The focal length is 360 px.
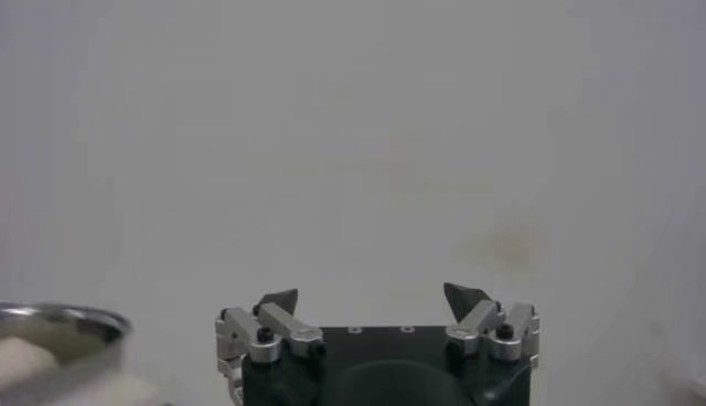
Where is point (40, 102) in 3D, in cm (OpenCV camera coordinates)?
(-63.0, -21.5, 71.8)

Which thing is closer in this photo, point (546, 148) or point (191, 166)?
point (546, 148)

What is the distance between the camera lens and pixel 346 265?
58.0 cm

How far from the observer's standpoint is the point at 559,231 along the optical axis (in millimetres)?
541

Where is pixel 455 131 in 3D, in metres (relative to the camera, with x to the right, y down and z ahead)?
(0.158, -0.124, 0.578)

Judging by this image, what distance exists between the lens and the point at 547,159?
554 mm

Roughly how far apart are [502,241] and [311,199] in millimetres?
307

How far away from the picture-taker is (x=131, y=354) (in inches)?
24.67

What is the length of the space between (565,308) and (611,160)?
232 millimetres

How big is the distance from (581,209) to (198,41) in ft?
2.341

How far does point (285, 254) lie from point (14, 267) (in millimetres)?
532

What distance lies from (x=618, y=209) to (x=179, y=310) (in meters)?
0.721

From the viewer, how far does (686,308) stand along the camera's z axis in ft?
1.671

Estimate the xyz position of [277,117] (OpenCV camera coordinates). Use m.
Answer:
(-0.135, -0.159, 0.626)

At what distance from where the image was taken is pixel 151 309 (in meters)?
0.631

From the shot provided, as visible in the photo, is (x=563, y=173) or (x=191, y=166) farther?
(x=191, y=166)

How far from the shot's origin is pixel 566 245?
1.764 ft

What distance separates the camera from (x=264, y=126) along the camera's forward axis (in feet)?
2.061

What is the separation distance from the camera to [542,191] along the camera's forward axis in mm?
550

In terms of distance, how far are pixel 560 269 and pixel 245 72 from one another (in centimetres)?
61.1
